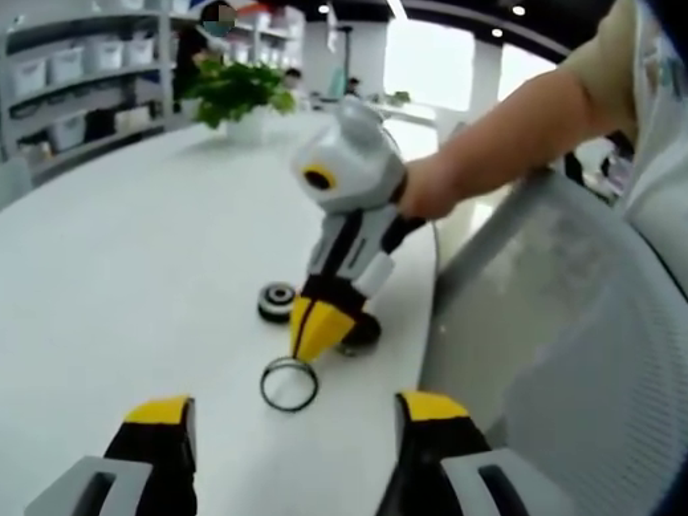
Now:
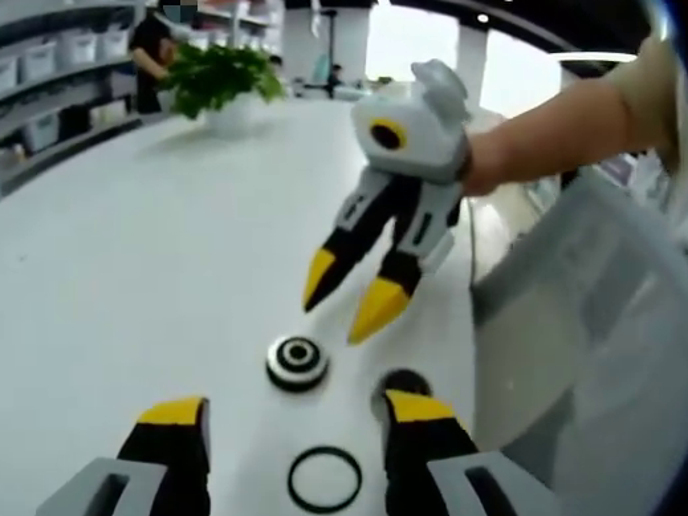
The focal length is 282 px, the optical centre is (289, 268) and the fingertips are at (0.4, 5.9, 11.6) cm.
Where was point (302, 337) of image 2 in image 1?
[283, 282]
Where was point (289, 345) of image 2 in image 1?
[274, 288]
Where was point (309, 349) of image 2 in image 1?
[288, 291]
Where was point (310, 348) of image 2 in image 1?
[288, 290]
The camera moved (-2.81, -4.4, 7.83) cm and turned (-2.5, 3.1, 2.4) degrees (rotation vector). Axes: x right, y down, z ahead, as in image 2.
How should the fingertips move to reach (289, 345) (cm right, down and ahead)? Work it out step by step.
Match in image 1: (274, 288)
Lens distortion: small
With the camera's turn undone = (274, 288) rotated by (2.5, -3.1, -2.4) degrees = (259, 277)
Disparity in y = 277 - 345 = -68 px
Pixels from centre = 277 - 268 = 9 px
Depth = (focal length * move down - pixels from centre * move ahead) / disparity = (282 * (-4.4) - 9 * 7.83) / (-68) = (-1240.8 - 70.47) / (-68) = -1311.27 / (-68) = 19.3 cm
Right of the camera = (x - centre x) * depth / focal length = (289 - 289) * 19.3 / 282 = 0.0 cm
Down from the camera = (y - centre y) * depth / focal length = (345 - 268) * 19.3 / 282 = 5.3 cm
Offset = (right, down, depth) - fingertips = (0.0, 5.3, 19.3) - (0.4, 5.9, 11.6) = (-0.4, -0.6, 7.7) cm
Between the fingers? no
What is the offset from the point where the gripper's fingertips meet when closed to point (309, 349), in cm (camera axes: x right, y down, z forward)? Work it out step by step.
Match in image 1: (288, 291)
Lens distortion: small
With the camera's turn undone = (288, 291) rotated by (2.5, -3.1, -2.4) degrees = (273, 279)
Disparity in y = 279 - 349 = -70 px
Pixels from centre = 279 - 268 = 11 px
Depth = (focal length * move down - pixels from centre * move ahead) / disparity = (282 * (-4.4) - 11 * 7.83) / (-70) = (-1240.8 - 86.13) / (-70) = -1326.93 / (-70) = 19.0 cm
Right of the camera ≈ 1.4 cm
Down from the camera ≈ 5.7 cm
Offset = (right, down, depth) - fingertips = (1.4, 5.7, 19.0) - (0.4, 5.9, 11.6) = (1.0, -0.2, 7.4) cm
Between the fingers? no
